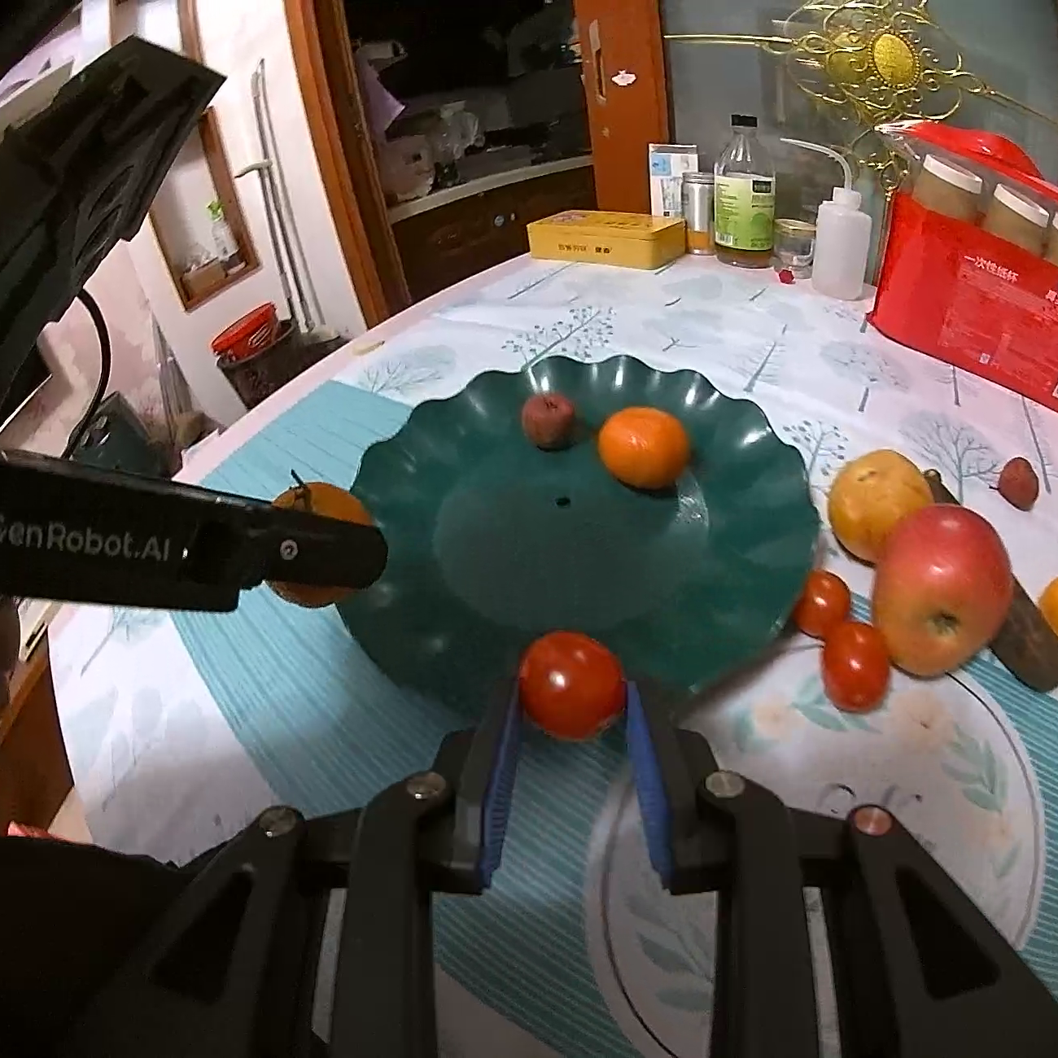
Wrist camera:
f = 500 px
(1) If I tell you to grab whichever is farther left in the image, which do you take, the red apple at 943,578 or the small red tomato at 572,681?
a. the small red tomato b. the red apple
Solution: a
(2) To hold on to the yellow round fruit at 880,487 for as long as possible while panning, which way should the camera go, left or right?
a. left b. right
Solution: b
(3) When handing tools across in bottom-to-top image order, which of the small red tomato at 572,681 or the orange at 640,442 passes over last?
a. the orange b. the small red tomato
Solution: a
(4) Suppose someone stood far beyond both objects, looking straight back toward the camera. Which would be nearer to them, the orange at 640,442 or the red apple at 943,578?
a. the orange b. the red apple
Solution: a
(5) When passing the orange at 640,442 over to the yellow round fruit at 880,487, does the object travel rightward in the photo?
a. no b. yes
Solution: b
(6) Swinging the camera right or left: which one points it more at the red apple at 943,578?
a. left b. right
Solution: b
